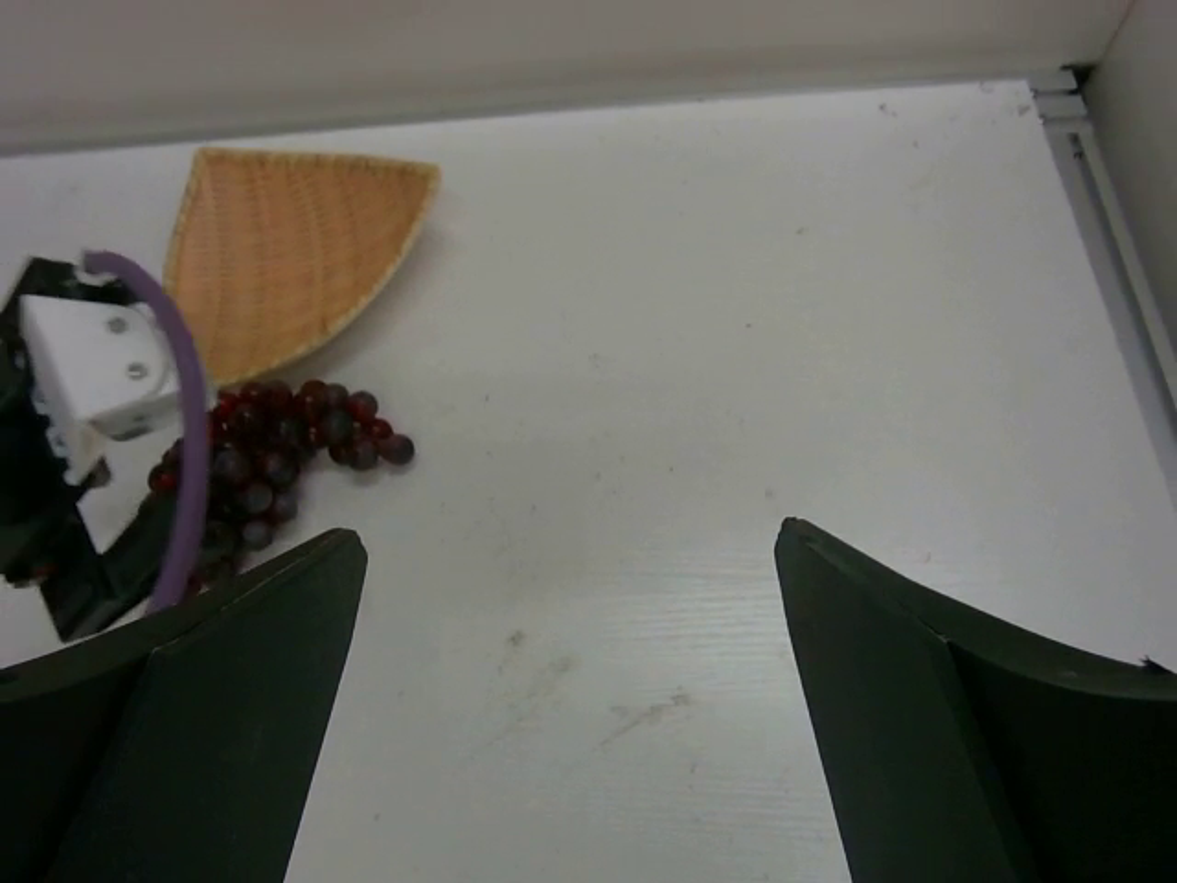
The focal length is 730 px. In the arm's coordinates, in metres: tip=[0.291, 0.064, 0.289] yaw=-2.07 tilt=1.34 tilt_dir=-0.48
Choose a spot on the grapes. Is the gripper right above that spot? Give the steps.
Grapes: at (278, 451)
Spot straight below the gripper: (643, 709)
Error right in the image ≈ -0.209 m
Error up in the image ≈ 0.148 m
Image right, in the arm's axes = (cos(yaw), sin(yaw)) = (cos(-2.07), sin(-2.07)) = (-0.479, -0.878)
Image up, in the arm's axes = (-sin(yaw), cos(yaw)) = (0.878, -0.479)
Move = error right · image right + error up · image up = -0.209 · (-0.479, -0.878) + 0.148 · (0.878, -0.479) = (0.230, 0.113) m
Goal = tip + move = (0.291, 0.064) + (0.230, 0.113) = (0.521, 0.177) m
Distance to move = √(0.230² + 0.113²) = 0.256 m
Lined up (within 0.02 m)? 0.256 ≥ 0.02, so no
